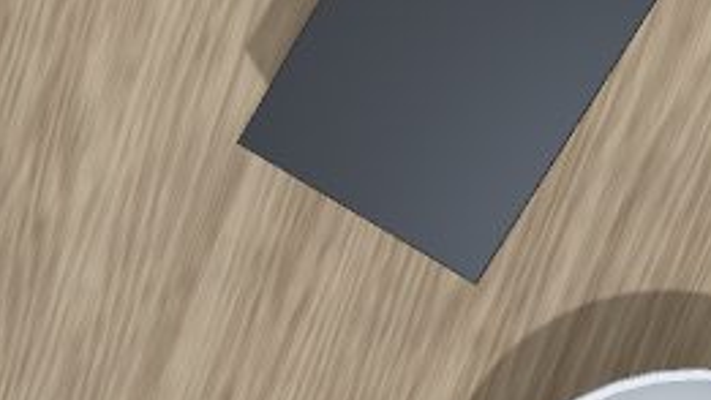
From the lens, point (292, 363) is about sixteen inches away.
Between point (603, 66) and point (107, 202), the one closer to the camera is point (603, 66).
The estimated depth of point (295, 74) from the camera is thirteen inches.
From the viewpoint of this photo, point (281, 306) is sixteen inches away.
